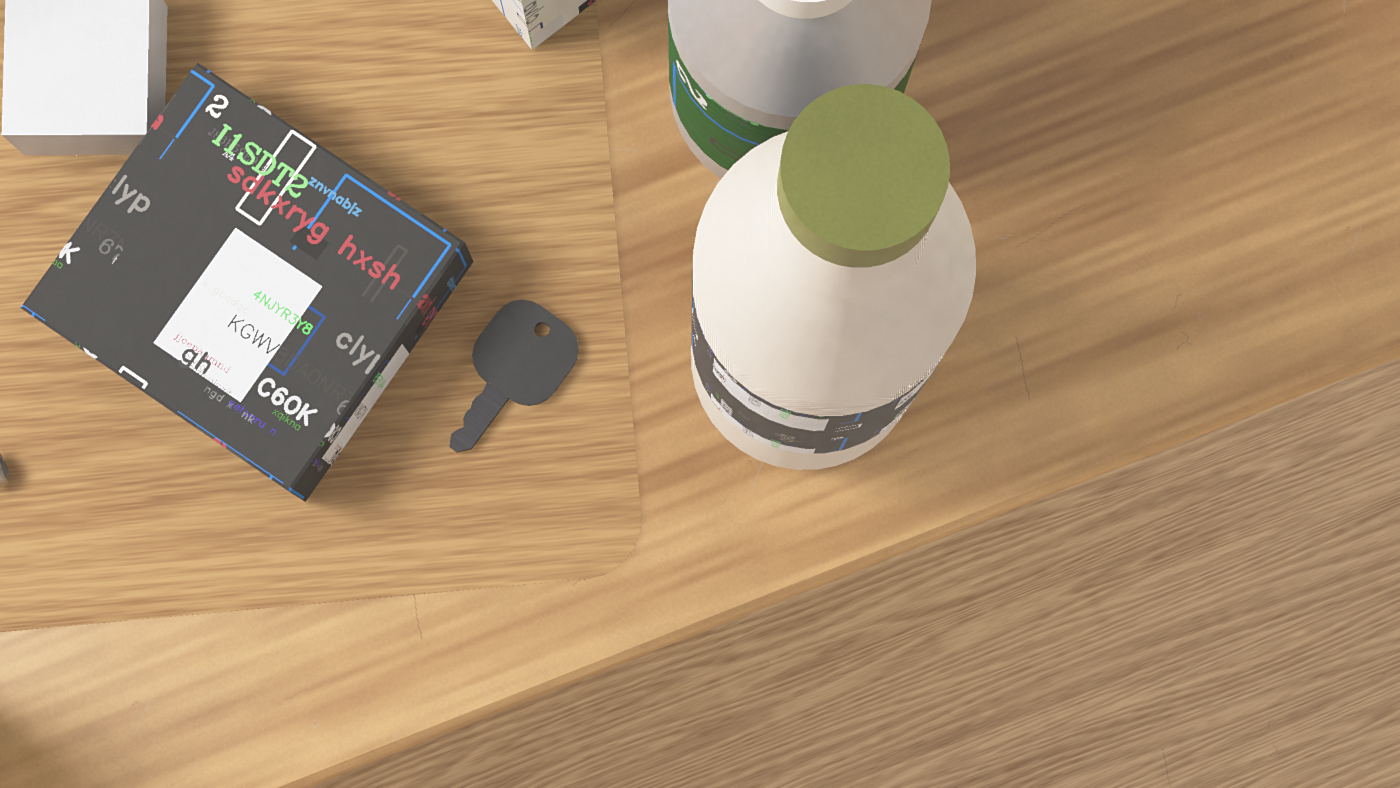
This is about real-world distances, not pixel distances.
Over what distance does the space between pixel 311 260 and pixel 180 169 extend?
4.1cm

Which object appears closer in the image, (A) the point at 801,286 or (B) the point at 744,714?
(A) the point at 801,286

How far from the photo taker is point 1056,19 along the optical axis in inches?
27.65

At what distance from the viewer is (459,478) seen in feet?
2.246

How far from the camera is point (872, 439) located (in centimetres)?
65.4

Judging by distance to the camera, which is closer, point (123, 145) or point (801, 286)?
point (801, 286)

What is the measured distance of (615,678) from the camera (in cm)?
153.3

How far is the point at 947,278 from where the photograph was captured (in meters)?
0.533

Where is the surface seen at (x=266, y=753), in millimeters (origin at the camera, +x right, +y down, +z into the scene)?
(-112, 93, 675)

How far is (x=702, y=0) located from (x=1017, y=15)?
135 mm

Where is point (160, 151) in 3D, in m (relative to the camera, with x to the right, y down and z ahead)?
(-0.137, -0.062, 0.666)

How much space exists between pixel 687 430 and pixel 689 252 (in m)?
0.048

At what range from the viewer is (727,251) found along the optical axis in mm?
534

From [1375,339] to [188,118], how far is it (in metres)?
0.315

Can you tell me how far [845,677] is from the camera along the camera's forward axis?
60.41 inches

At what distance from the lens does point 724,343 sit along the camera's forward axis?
549 mm
